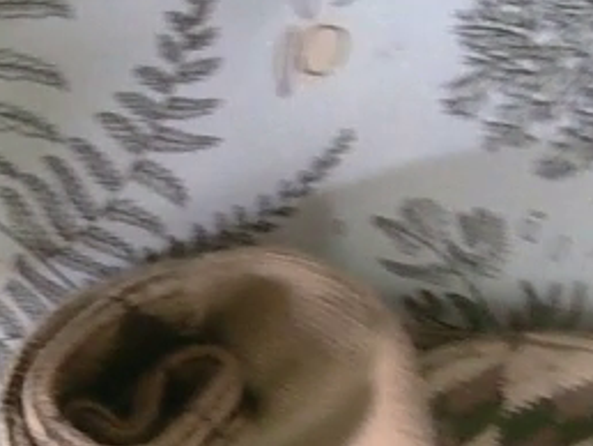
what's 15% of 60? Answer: 9
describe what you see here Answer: A blurry close-up of a rolled tan ribbed fabric item and another patterned piece in tan, brown and green, on a pale surface printed with dark leaves.
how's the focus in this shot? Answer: Soft and blurry
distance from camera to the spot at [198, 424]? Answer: 13.2 cm
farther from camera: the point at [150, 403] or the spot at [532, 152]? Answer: the spot at [532, 152]
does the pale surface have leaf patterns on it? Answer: Yes, there are dark leafy and fern-like prints on it.
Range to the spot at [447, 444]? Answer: 19.6 cm
